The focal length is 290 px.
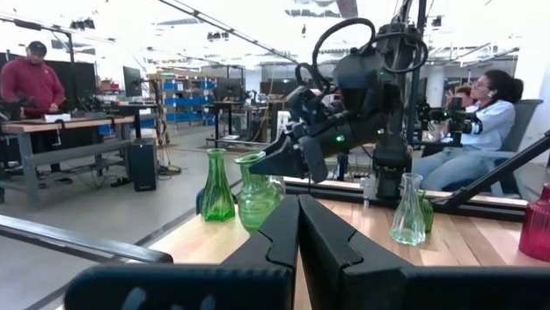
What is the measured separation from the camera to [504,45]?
4440 millimetres

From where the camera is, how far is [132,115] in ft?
12.332

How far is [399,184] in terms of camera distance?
0.716 metres

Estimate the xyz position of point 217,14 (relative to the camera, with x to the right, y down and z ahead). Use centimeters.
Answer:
(-98.8, -241.9, 492.1)

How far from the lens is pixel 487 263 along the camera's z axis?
47.7cm

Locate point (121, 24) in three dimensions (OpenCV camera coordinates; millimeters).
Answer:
(-2585, -2204, 4790)

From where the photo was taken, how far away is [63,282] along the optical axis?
1.741 meters

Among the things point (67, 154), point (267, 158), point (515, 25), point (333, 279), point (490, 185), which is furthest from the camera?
point (515, 25)

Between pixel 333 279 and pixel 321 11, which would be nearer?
pixel 333 279

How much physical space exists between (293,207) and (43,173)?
4195 mm

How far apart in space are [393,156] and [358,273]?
68.1cm

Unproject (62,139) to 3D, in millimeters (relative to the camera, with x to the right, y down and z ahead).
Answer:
(-2392, -172, 3167)

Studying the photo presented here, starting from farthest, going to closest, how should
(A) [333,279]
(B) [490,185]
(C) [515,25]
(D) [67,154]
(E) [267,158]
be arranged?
(C) [515,25] > (D) [67,154] > (B) [490,185] > (E) [267,158] > (A) [333,279]

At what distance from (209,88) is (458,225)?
517.4 centimetres

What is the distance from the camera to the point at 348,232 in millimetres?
73

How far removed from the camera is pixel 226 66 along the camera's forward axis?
518.8cm

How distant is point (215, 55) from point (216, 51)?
0.078 m

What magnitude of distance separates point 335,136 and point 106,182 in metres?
4.046

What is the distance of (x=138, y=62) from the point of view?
16.238 feet

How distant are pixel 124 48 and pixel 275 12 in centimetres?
266.9

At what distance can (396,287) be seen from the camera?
40mm

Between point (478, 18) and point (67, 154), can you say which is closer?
point (67, 154)

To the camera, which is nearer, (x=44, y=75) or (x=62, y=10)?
(x=44, y=75)
